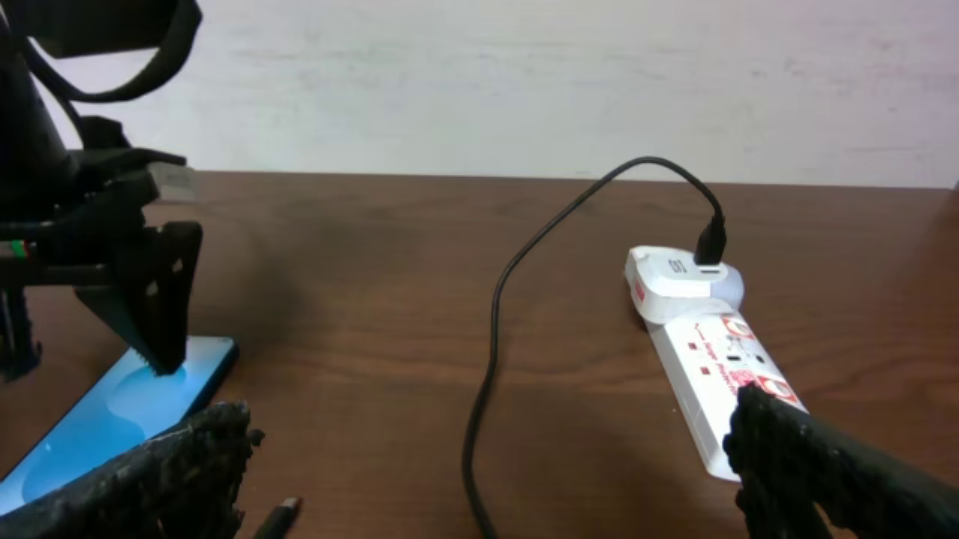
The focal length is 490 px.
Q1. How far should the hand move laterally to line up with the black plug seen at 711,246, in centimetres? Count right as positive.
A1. +15.6

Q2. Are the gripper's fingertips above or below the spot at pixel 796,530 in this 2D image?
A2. above

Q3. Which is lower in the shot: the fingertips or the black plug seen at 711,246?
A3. the fingertips

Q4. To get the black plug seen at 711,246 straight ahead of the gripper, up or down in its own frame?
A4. down

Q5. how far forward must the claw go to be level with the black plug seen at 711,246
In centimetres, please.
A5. 23.0

